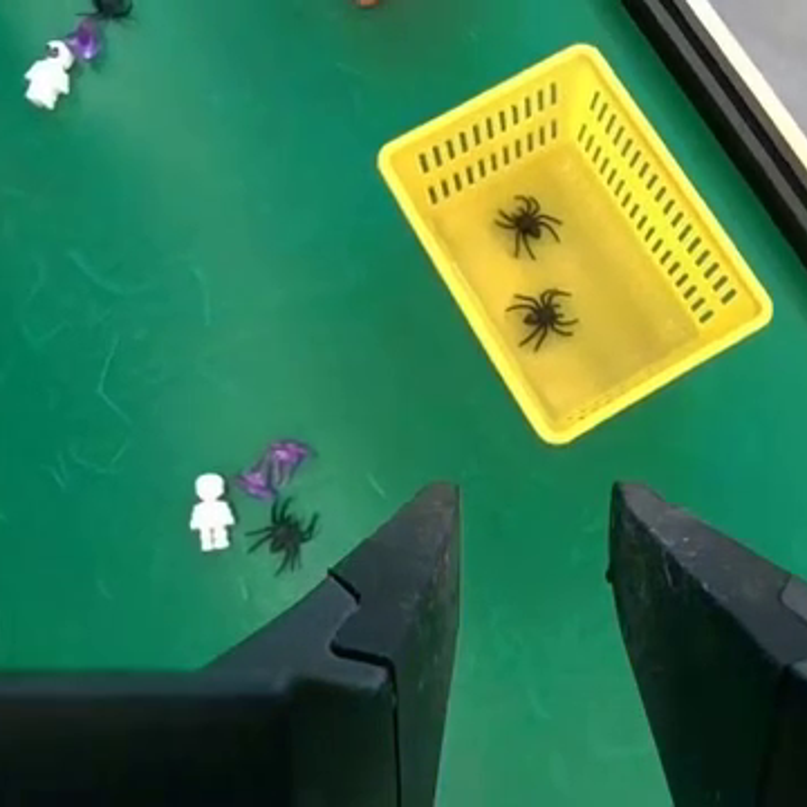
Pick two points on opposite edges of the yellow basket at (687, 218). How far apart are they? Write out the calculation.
Real size ≈ 15.3 cm
Edges: (487, 91), (664, 387)
Size in the image = √((664 - 487)² + (387 - 91)²) = 345 px
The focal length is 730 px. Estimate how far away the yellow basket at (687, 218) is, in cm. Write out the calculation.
Distance from the camera = focal length · real size / size in the image = 730 · 15.3 / 345 = 32.4 cm
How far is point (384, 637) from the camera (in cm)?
6.3
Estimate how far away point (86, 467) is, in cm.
35.1
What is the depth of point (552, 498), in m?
0.35
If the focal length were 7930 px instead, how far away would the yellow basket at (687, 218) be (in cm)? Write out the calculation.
Distance from the camera = focal length · real size / size in the image = 7930 · 15.3 / 345 = 351.7 cm
